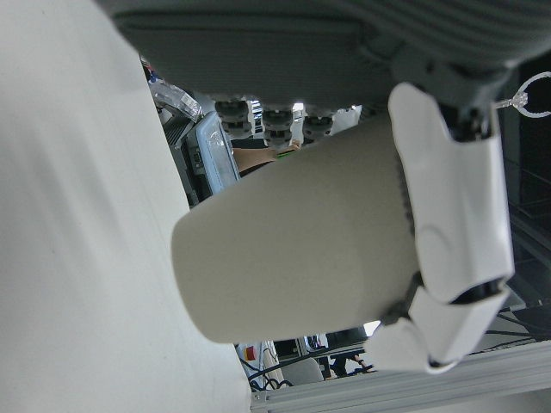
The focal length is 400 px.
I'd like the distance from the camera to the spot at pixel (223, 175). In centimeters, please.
about 72.0 centimeters
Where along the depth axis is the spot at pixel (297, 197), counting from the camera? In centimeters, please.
about 11.0 centimeters
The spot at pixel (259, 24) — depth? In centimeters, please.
about 7.2 centimeters
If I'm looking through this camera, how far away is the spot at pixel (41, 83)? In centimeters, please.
about 26.5 centimeters
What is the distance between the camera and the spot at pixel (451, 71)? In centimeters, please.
about 6.6 centimeters
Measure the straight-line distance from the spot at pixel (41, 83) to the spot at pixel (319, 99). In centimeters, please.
about 24.8 centimeters
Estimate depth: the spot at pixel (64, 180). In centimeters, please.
about 26.7 centimeters
